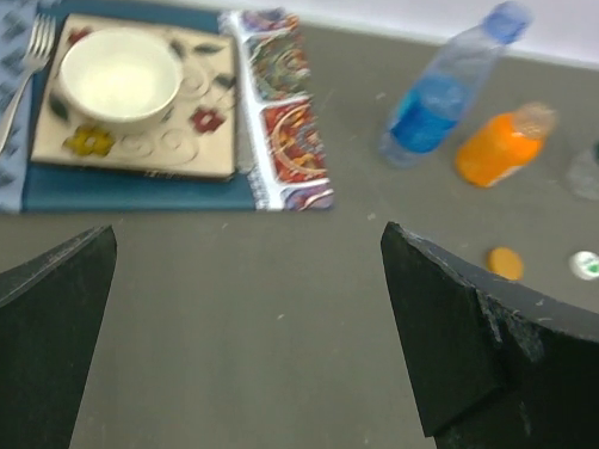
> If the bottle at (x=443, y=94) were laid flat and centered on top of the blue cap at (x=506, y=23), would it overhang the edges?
yes
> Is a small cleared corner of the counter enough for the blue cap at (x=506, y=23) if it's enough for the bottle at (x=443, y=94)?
yes
